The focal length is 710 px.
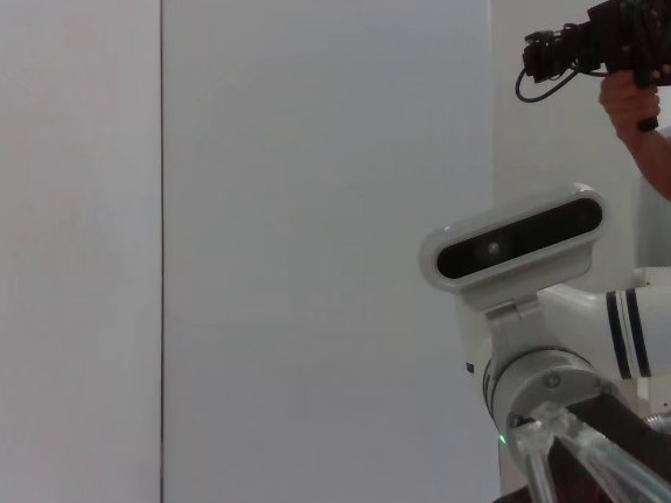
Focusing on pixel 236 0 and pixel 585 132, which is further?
pixel 585 132

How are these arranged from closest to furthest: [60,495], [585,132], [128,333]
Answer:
1. [60,495]
2. [128,333]
3. [585,132]

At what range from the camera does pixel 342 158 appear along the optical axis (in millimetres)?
830

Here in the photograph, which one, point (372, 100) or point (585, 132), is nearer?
point (372, 100)

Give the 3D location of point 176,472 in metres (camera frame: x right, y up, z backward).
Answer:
(-0.185, -0.257, -0.829)

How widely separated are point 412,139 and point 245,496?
17.82 inches

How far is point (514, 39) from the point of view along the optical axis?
6.218ft

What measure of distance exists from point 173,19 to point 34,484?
555 millimetres

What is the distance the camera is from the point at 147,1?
0.845m

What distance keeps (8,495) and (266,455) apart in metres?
0.306

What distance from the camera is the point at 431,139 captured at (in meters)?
0.819

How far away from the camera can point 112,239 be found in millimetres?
742

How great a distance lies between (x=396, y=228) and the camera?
2.674ft

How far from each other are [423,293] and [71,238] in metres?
0.377

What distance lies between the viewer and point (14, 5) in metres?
0.601

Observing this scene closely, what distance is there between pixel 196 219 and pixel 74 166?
19.6 centimetres

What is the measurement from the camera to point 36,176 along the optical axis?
622 millimetres

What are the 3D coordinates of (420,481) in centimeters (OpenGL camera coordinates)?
(9.4, -25.5, -78.8)

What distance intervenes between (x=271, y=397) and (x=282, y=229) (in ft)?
0.642

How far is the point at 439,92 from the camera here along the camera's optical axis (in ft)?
2.698

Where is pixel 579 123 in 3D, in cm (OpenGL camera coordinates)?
(63.5, 33.5, -187.2)

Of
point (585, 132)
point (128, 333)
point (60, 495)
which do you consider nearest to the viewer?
point (60, 495)
